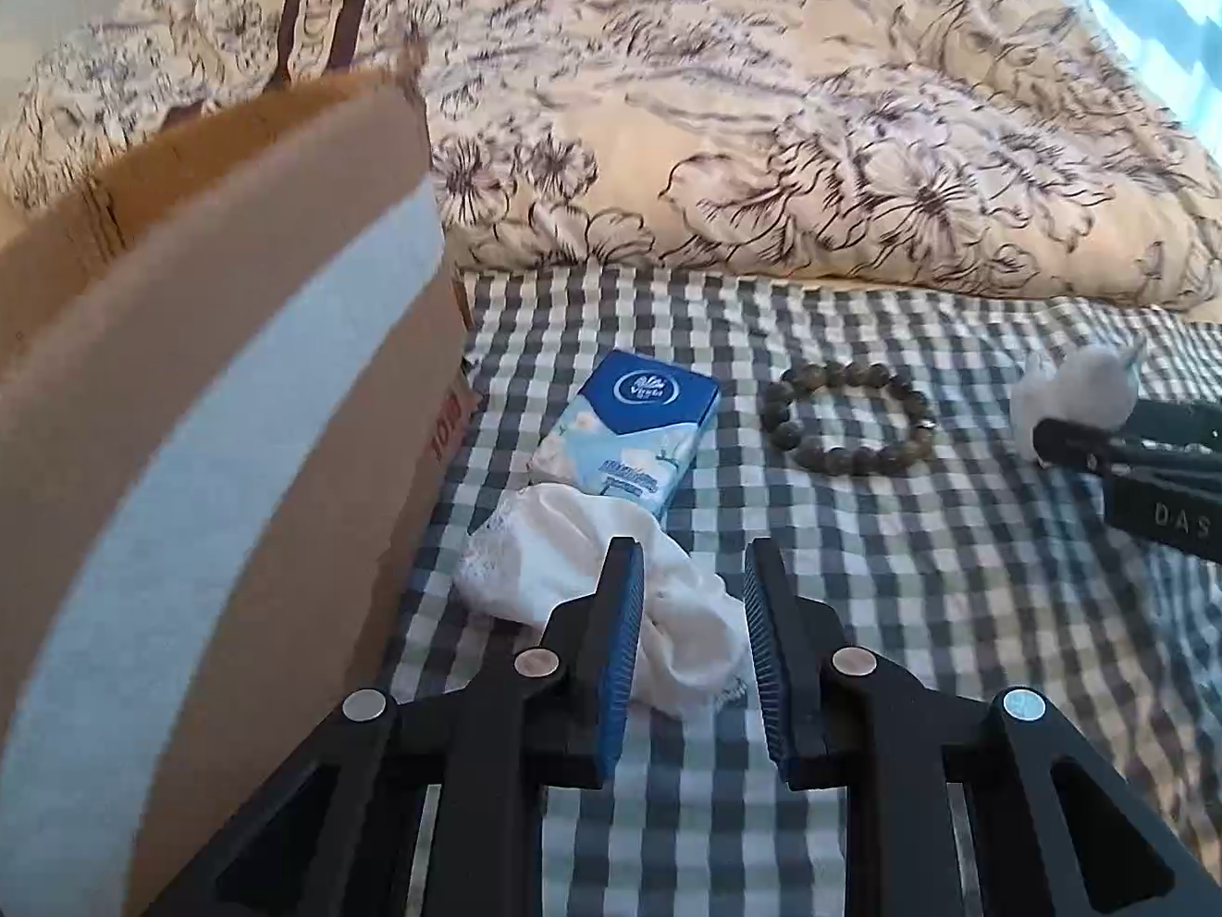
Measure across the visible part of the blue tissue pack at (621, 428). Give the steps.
Actual span: about 5.5 cm
Endpoints: (562, 412), (697, 449)
Span in pixels = sqrt((697 - 562)^2 + (449 - 412)^2) = 140 px
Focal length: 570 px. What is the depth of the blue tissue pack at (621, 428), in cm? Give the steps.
Distance = focal length * actual span / span in pixels = 570 * 5.5 / 140 = 22.4 cm
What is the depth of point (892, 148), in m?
0.30
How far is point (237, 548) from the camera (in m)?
0.08
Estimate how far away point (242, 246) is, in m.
0.08
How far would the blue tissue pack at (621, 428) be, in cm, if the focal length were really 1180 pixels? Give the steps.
Distance = focal length * actual span / span in pixels = 1180 * 5.5 / 140 = 46.4 cm
